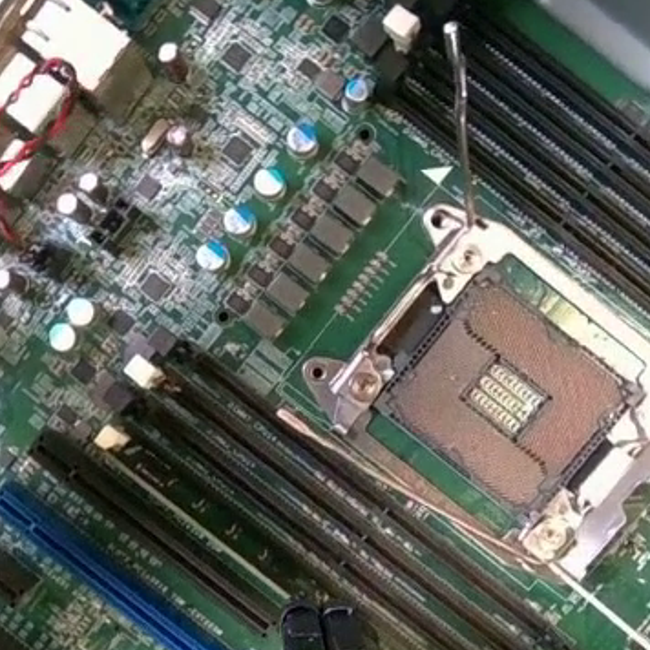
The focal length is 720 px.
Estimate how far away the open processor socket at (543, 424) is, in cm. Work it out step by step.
Actual span ≈ 8.4 cm
Edge pixels: (395, 306), (631, 494)
Span in the image = √((631 − 395)² + (494 − 306)²) = 302 px
Depth = focal length × actual span ÷ span in the image = 720 × 8.4 ÷ 302 = 20.0 cm
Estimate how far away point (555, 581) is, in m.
0.210
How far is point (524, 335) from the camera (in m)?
0.206
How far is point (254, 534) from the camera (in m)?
0.210
